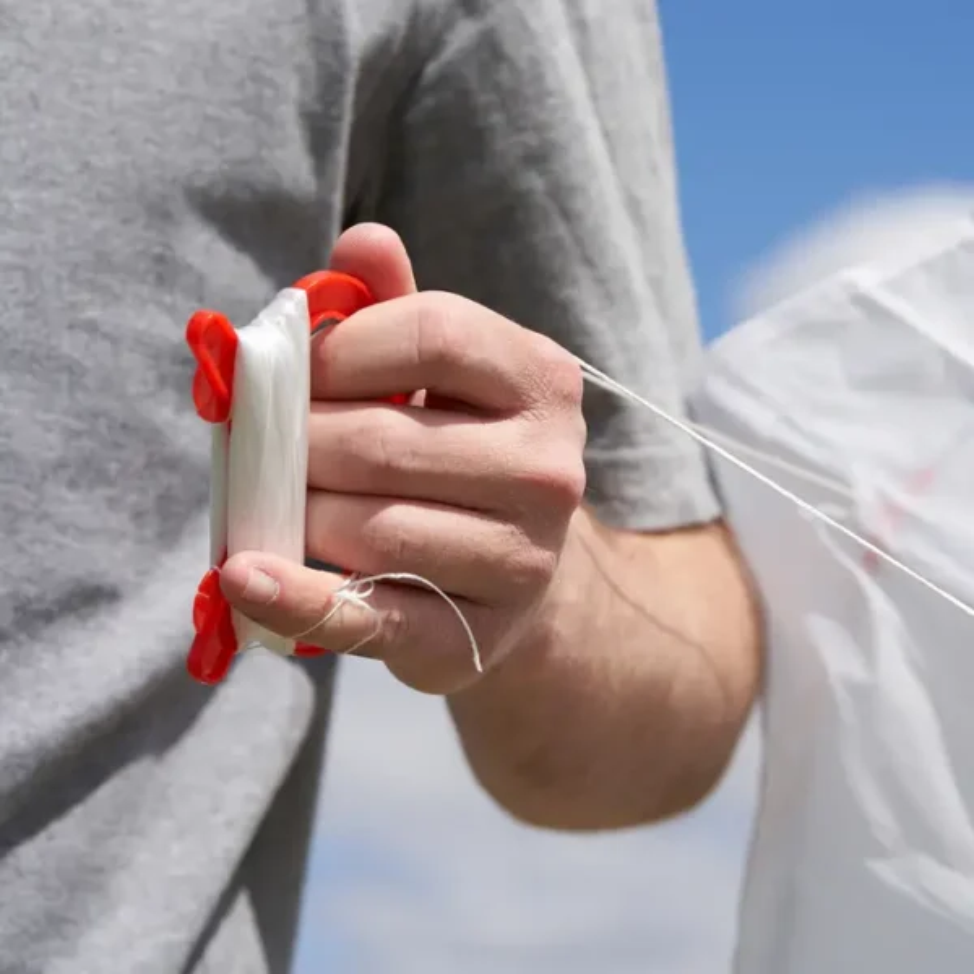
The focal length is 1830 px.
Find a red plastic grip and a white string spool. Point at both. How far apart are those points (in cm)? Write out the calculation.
Red plastic grip: pixel (216, 411), depth: about 40.3 cm
White string spool: pixel (265, 450), depth: about 40.3 cm
Difference in the image plane: about 1.4 cm
Depth difference = 40.3 - 40.3 = 0.0 cm
Straight-line distance = sqrt(difference in the image plane^2 + depth difference^2) = sqrt(1.4^2 + 0.0^2) = 1.4 cm
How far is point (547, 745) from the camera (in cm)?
59.3
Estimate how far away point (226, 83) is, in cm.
53.5
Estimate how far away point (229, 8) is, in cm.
53.4
